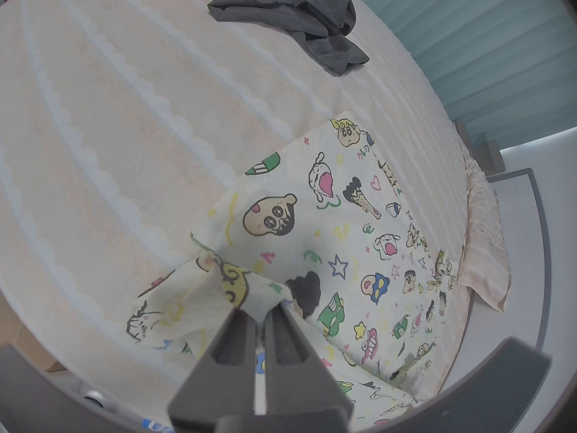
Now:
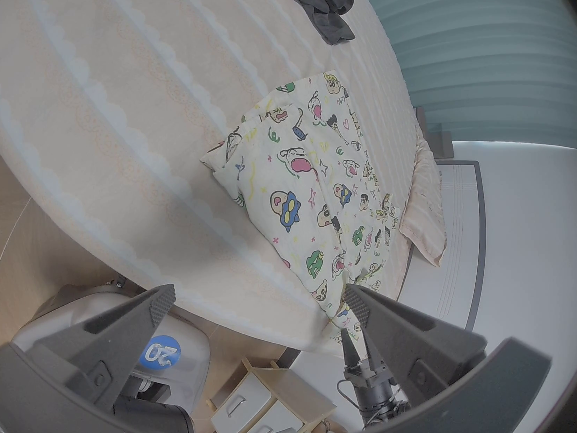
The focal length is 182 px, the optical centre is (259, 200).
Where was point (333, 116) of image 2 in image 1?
[354, 180]
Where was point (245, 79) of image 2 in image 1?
[196, 170]
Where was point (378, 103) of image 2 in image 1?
[415, 134]
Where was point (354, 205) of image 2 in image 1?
[395, 292]
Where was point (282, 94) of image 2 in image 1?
[258, 179]
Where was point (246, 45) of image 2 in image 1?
[198, 116]
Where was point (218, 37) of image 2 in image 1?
[155, 117]
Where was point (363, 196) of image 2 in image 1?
[409, 273]
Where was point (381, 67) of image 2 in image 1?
[409, 87]
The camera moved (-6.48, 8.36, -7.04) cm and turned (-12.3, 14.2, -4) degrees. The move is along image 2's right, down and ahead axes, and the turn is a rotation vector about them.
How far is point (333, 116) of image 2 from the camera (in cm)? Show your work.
Same point in image 1: (354, 180)
Lens distortion: too large to triangulate
Depth ≈ 29.0 cm
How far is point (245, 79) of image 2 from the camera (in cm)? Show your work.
Same point in image 1: (196, 170)
Lens distortion: too large to triangulate
Depth ≈ 18.7 cm
